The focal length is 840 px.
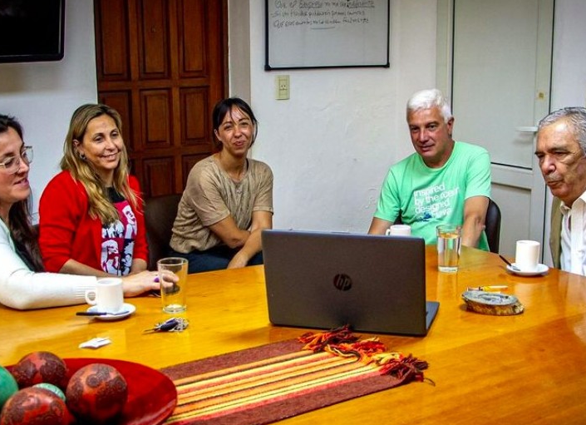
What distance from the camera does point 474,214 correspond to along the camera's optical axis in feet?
10.5

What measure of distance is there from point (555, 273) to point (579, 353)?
669mm

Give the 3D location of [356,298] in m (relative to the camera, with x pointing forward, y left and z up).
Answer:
(1.91, -0.14, -0.20)

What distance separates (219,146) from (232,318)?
5.15ft

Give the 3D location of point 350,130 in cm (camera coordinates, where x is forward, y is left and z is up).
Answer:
(477, -33, 47)

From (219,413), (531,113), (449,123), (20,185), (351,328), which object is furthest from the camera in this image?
(531,113)

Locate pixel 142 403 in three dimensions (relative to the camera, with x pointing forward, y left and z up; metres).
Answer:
(1.46, 0.26, -0.34)

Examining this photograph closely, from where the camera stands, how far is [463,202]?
3307mm

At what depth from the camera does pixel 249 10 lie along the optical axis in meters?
4.28

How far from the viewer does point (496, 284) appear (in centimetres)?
234

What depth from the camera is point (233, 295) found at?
2.29 metres

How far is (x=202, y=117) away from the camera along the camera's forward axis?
448cm

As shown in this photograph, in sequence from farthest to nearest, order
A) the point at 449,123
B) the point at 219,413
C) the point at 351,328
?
1. the point at 449,123
2. the point at 351,328
3. the point at 219,413

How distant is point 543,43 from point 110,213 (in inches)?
93.9

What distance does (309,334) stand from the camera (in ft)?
6.33

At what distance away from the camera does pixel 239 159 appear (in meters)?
3.50

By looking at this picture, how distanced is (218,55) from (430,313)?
2765 mm

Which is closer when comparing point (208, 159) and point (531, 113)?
point (208, 159)

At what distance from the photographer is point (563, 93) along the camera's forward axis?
13.3ft

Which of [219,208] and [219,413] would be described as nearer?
[219,413]

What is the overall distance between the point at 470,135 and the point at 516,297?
2.60m

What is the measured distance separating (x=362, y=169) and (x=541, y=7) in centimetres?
133
